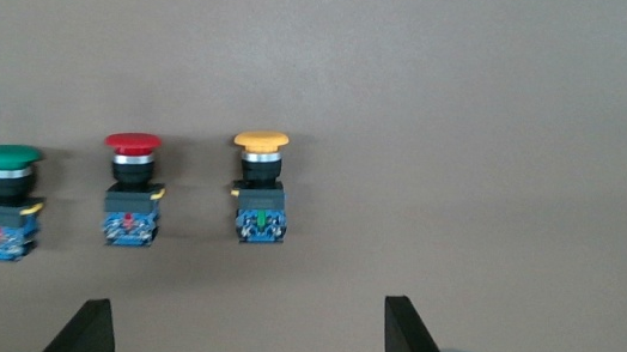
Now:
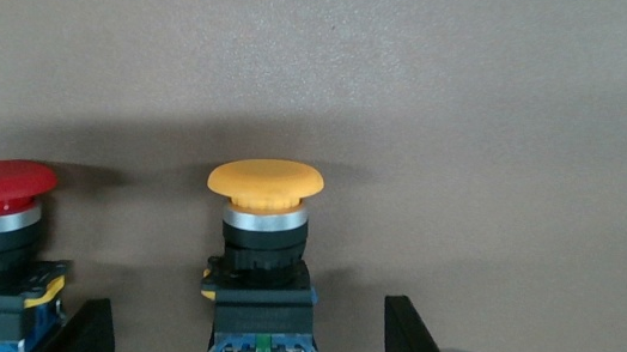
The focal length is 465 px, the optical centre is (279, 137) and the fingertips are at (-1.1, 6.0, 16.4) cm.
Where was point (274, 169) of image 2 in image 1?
[265, 134]
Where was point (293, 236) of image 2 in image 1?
[275, 164]
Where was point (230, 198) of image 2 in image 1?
[244, 146]
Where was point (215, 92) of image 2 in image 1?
[235, 98]
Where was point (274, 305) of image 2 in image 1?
[266, 196]
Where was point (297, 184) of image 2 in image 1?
[276, 140]
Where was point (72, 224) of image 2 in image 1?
[165, 165]
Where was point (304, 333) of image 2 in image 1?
[280, 210]
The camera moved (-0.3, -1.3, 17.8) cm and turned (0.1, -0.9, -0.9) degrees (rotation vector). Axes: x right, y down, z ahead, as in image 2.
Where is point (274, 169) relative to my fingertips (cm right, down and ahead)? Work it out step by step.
In image 1: (265, 134)
Lens distortion: small
Corrected for the turn = (265, 134) rotated by (-0.1, 0.9, 0.9) degrees = (272, 135)
Disparity in y = 135 - 169 = -34 px
Pixels from centre = 135 - 137 = -2 px
Depth = (focal length * move down - pixels from centre * move ahead) / disparity = (465 * (-1.3) - (-2) * 17.8) / (-34) = (-604.5 - (-35.6)) / (-34) = -568.9 / (-34) = 16.7 cm
Right of the camera = (x - centre x) * depth / focal length = (274 - 279) * 16.7 / 465 = -0.2 cm
Down from the camera = (y - centre y) * depth / focal length = (169 - 137) * 16.7 / 465 = 1.1 cm
From the fingertips = (right, down, depth) - fingertips = (-0.2, 1.1, 16.7) - (-1.1, 6.0, 16.4) = (0.9, -4.9, 0.3) cm
Would closing now pinch that exact spot? no
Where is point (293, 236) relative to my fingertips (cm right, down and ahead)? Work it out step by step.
In image 1: (275, 164)
Lens distortion: small
Corrected for the turn = (275, 164) rotated by (-0.1, 0.9, 0.9) degrees = (282, 165)
Disparity in y = 165 - 236 = -71 px
Pixels from centre = 165 - 137 = 28 px
Depth = (focal length * move down - pixels from centre * move ahead) / disparity = (465 * (-1.3) - 28 * 17.8) / (-71) = (-604.5 - 498.4) / (-71) = -1102.9 / (-71) = 15.5 cm
Right of the camera = (x - centre x) * depth / focal length = (293 - 279) * 15.5 / 465 = 0.5 cm
Down from the camera = (y - centre y) * depth / focal length = (236 - 137) * 15.5 / 465 = 3.3 cm
From the fingertips = (right, down, depth) - fingertips = (0.5, 3.3, 15.5) - (-1.1, 6.0, 16.4) = (1.6, -2.7, -0.9) cm
Would closing now pinch that exact spot? no
